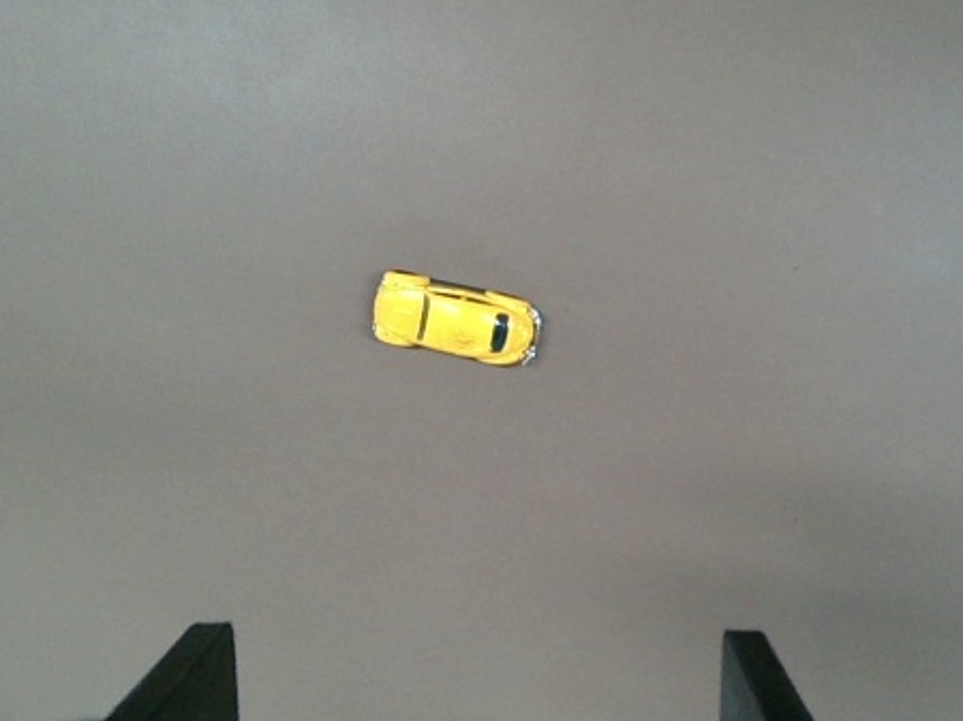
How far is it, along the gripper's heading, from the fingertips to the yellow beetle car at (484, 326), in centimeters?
Looks like 37.0 cm.
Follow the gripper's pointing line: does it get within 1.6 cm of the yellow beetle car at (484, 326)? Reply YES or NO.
NO
